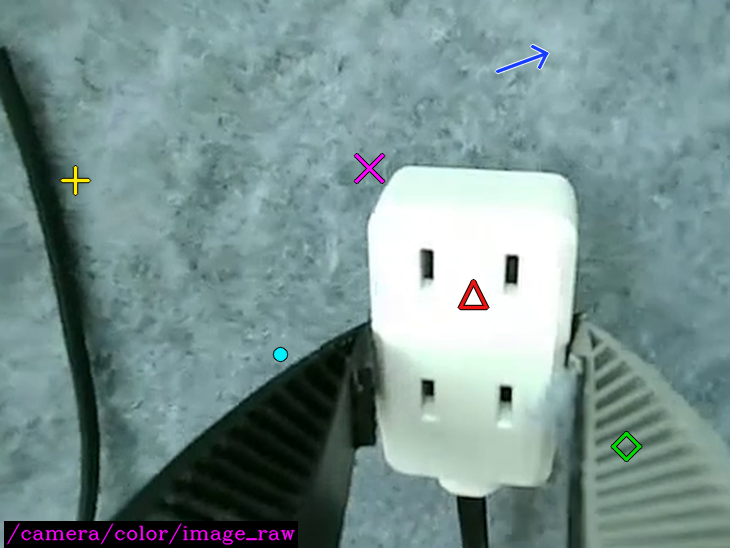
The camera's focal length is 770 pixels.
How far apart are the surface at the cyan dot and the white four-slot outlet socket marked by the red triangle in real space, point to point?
Around 4.7 cm
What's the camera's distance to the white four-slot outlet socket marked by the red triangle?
Around 11.4 cm
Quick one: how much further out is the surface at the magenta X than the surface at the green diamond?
Around 3.3 cm
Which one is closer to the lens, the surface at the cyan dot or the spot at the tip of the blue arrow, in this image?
The spot at the tip of the blue arrow
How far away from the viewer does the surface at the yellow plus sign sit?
Around 13.7 cm
